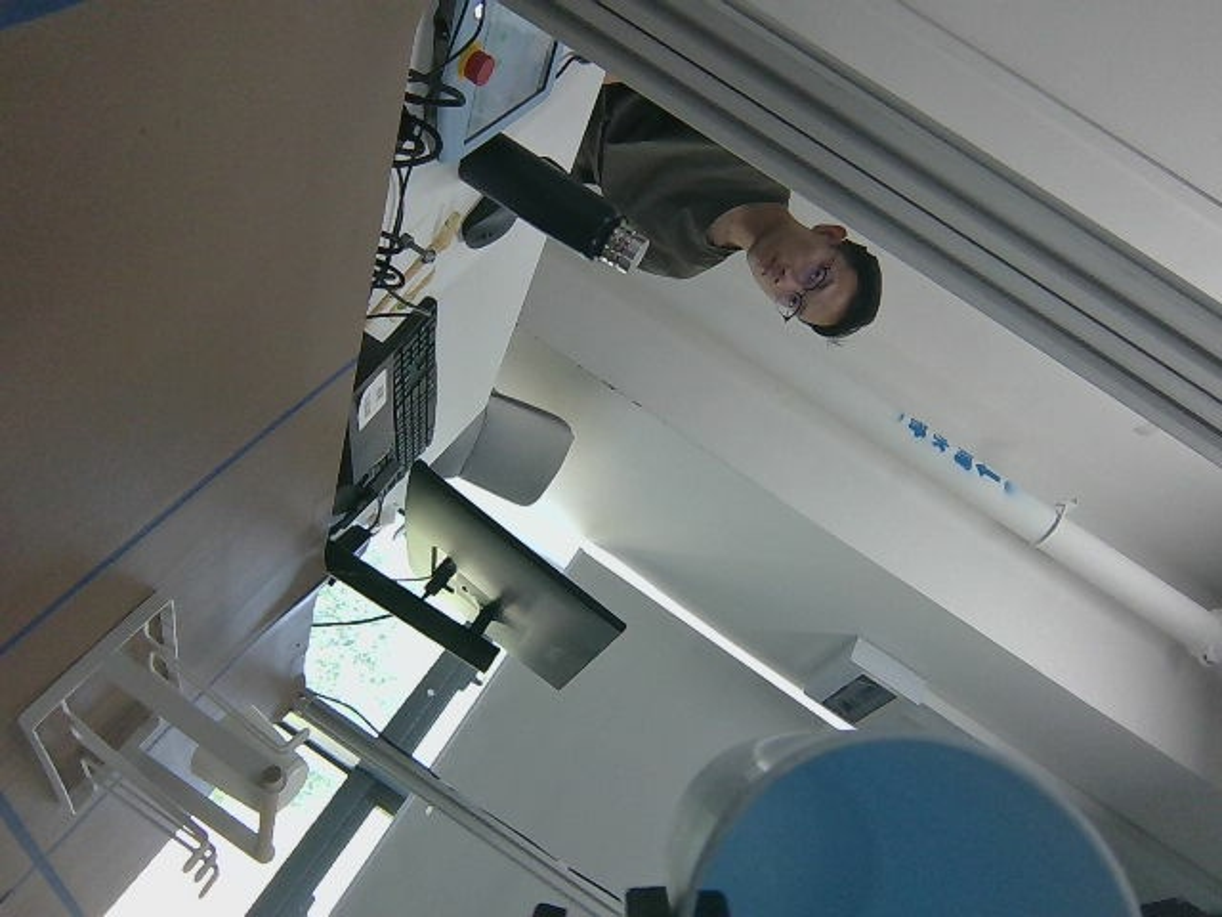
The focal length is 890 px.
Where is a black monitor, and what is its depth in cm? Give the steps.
Pixel: (541, 616)
Edges: (405, 509), (591, 658)
Size in the image = sqrt((591 - 405)^2 + (658 - 509)^2) = 238 px
Physical size ≈ 31.5 cm
Distance = focal length * physical size / size in the image = 890 * 31.5 / 238 = 117.8 cm
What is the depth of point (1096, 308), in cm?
44.0
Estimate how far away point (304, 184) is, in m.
0.546
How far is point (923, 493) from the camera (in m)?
2.570
